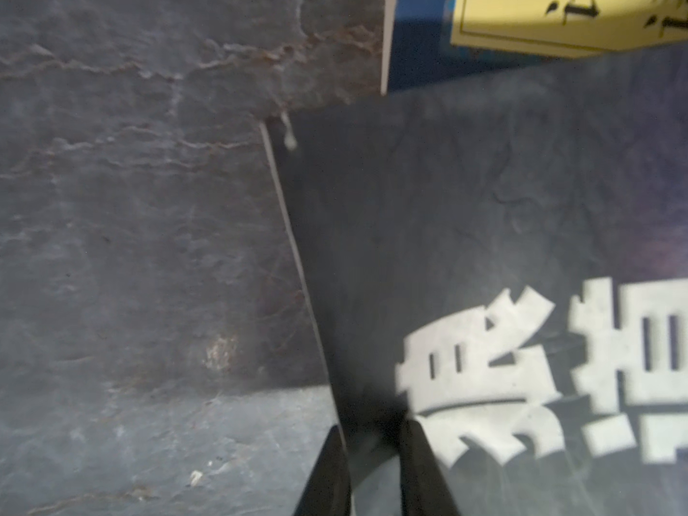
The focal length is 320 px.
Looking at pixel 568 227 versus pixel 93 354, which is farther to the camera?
pixel 93 354

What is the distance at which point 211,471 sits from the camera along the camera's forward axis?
11.8 cm

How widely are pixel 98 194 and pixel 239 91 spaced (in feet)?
0.15

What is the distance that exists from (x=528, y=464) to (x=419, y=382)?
4.4 cm

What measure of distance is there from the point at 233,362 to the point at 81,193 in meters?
0.06

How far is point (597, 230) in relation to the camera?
0.257 feet

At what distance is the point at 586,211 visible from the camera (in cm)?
7.9

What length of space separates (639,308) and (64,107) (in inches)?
6.06

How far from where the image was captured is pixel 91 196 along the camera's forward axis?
3.64 inches

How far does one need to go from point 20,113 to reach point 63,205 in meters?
0.02

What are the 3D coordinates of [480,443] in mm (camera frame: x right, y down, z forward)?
(40, 51, 92)

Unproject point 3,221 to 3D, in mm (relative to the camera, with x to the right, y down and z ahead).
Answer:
(-89, -9, 92)

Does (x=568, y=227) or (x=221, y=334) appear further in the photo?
(x=221, y=334)

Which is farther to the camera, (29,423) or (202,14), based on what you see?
(29,423)

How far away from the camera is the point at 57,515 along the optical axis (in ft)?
0.38

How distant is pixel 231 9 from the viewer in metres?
0.08

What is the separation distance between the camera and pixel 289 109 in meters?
0.09

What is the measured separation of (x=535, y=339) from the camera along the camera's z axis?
86 mm

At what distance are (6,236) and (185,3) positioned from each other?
74 mm

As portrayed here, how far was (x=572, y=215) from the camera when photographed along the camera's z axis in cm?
8.0

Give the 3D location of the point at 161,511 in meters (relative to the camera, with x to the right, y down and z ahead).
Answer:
(-0.065, 0.085, 0.121)
